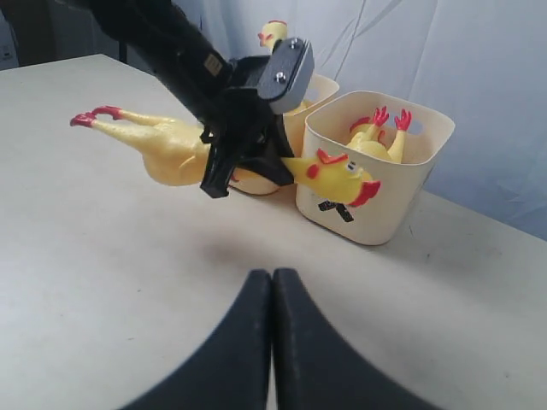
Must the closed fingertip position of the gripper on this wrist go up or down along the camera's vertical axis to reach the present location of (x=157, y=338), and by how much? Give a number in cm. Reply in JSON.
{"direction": "down", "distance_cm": 12.1}

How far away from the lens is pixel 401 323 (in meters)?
0.488

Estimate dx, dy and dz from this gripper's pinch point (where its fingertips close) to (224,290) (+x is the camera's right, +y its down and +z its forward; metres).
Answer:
(-0.055, 0.089, 0.372)

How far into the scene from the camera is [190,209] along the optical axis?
61.3cm

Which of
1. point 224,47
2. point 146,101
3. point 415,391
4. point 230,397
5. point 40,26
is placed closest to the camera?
point 230,397

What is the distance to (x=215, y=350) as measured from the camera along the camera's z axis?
76 millimetres

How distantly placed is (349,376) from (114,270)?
1.566ft

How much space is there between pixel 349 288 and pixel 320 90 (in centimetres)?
38.9

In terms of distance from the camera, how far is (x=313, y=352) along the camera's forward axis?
0.248ft

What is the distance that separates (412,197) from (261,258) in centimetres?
22.2

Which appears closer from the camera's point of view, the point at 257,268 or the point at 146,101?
the point at 257,268

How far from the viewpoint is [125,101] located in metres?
0.901

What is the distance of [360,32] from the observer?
869mm

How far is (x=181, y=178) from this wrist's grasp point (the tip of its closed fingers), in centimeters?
33.0

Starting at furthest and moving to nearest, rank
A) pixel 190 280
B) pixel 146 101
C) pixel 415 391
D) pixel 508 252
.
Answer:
1. pixel 146 101
2. pixel 508 252
3. pixel 190 280
4. pixel 415 391

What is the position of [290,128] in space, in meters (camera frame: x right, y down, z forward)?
(0.026, -0.084, 0.600)

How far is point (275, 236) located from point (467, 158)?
0.459m

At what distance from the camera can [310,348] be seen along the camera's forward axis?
0.077 metres

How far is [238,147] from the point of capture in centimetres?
37.3

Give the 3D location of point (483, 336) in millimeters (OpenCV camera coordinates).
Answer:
(243, 171, 488)

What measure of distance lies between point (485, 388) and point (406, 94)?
57.9 centimetres

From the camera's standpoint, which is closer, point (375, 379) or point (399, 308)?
point (375, 379)

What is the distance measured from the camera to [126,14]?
0.309 m

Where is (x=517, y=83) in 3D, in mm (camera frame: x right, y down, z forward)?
(419, -177, 726)

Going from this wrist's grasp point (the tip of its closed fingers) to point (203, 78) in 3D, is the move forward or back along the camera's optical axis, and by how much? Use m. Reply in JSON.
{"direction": "forward", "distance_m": 0.229}

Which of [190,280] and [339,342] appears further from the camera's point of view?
[190,280]

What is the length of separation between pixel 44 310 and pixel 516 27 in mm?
789
